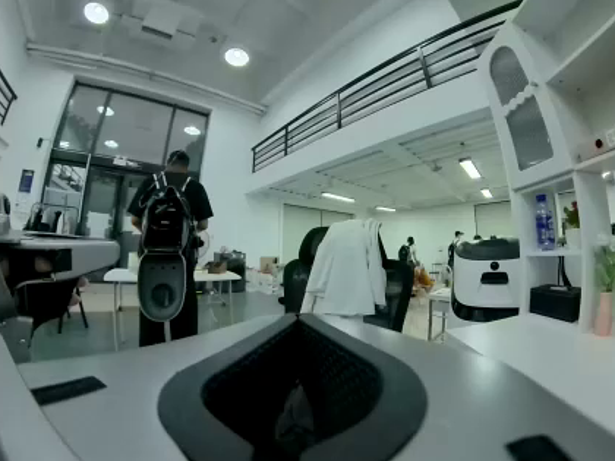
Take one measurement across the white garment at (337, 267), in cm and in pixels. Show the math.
Real span ≈ 25.5 cm
Endpoints: (312, 267), (381, 267)
Span in pixels = 381 − 312 = 69 px
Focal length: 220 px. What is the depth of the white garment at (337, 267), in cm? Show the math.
Depth = focal length × real span / span in pixels = 220 × 25.5 / 69 = 81.3 cm
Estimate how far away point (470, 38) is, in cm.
211.5
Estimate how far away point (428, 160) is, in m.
3.74
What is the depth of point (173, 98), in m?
4.22
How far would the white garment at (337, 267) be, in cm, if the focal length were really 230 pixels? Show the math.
Depth = focal length × real span / span in pixels = 230 × 25.5 / 69 = 85.0 cm
